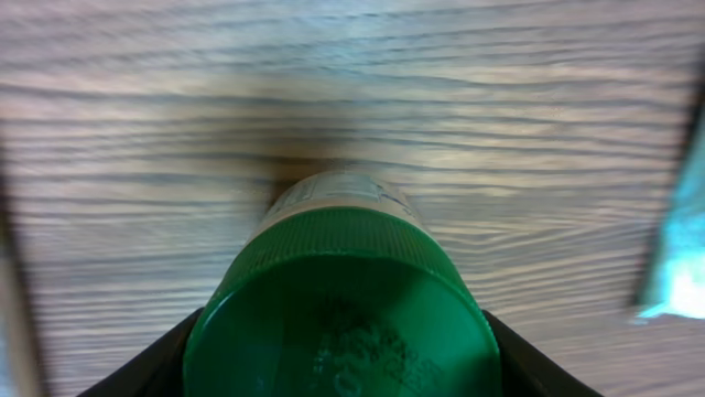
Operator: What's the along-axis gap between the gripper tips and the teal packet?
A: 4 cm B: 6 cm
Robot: B: 6 cm
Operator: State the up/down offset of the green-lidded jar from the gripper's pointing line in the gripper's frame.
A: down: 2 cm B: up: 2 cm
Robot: B: up: 2 cm
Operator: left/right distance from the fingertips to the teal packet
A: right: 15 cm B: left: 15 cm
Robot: A: right: 15 cm
